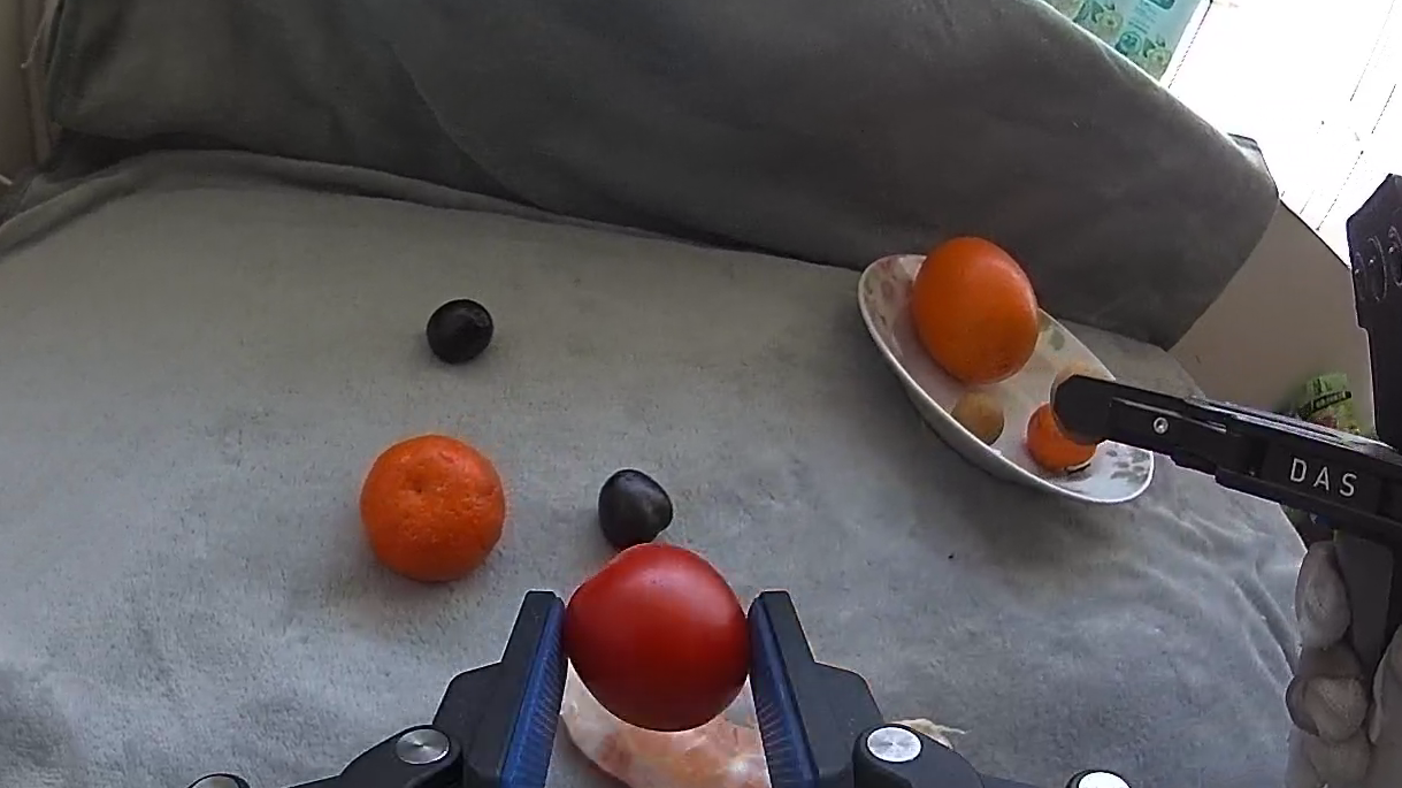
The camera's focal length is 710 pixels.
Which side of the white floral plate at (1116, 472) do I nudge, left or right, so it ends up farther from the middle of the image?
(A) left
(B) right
A
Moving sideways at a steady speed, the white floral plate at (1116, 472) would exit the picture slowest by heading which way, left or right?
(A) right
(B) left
B
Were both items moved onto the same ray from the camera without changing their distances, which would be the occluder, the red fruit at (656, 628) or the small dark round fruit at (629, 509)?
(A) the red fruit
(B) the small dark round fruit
A
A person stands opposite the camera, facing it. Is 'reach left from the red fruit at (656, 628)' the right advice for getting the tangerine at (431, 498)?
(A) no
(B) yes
A
